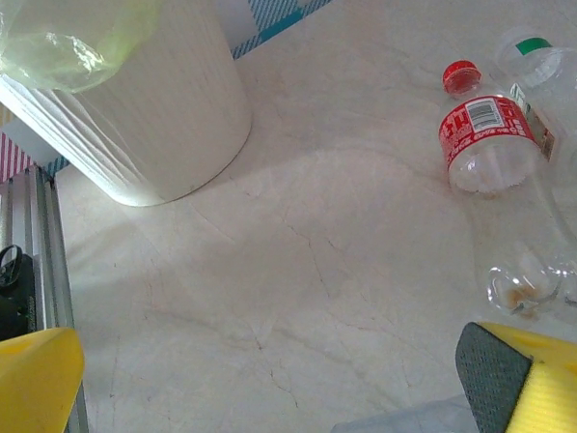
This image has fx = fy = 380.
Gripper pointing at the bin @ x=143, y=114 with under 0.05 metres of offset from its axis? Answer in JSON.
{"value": false}
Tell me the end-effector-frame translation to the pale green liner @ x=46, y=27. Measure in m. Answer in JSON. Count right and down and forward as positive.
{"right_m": -0.147, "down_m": -0.066, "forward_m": 0.207}
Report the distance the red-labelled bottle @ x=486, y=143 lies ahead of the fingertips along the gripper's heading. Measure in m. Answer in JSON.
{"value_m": 0.191}
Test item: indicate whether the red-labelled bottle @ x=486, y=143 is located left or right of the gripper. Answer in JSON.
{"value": "right"}
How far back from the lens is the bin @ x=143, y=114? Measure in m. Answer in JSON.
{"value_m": 0.343}
